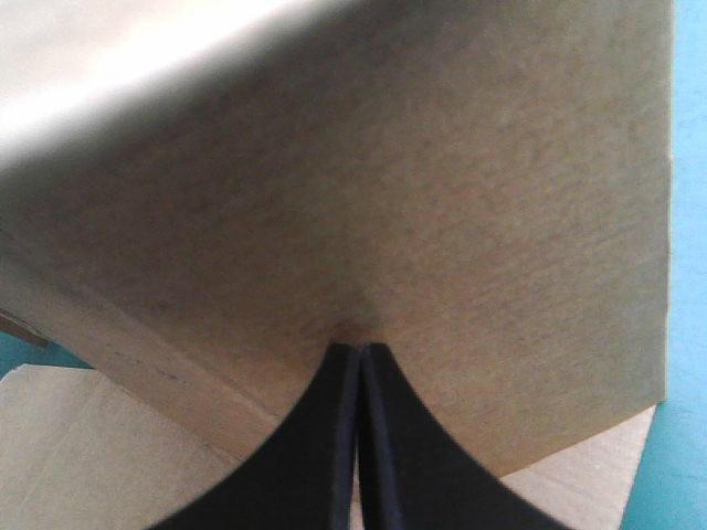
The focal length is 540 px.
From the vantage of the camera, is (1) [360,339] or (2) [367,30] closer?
(2) [367,30]

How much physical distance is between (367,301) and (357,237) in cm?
1.8

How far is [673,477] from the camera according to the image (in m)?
0.18

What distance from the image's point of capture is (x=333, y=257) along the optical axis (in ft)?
0.33

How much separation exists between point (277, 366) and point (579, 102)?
0.08 meters

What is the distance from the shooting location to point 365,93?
81 mm

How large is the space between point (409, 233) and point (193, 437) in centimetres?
22.3

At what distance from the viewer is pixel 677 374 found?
0.638 feet

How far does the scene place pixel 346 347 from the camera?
0.11 m

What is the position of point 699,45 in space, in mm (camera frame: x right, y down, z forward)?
(154, -86, 244)

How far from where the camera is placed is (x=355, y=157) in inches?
3.44

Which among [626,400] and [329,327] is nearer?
[329,327]

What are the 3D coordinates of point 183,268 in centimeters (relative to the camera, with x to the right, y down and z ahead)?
(-2.8, 0.5, 9.2)

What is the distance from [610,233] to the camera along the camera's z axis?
0.12 m

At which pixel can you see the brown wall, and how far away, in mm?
(442, 166), 94 mm

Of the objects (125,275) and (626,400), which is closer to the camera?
(125,275)

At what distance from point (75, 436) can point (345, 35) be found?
32.2cm

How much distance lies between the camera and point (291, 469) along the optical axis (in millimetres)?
72
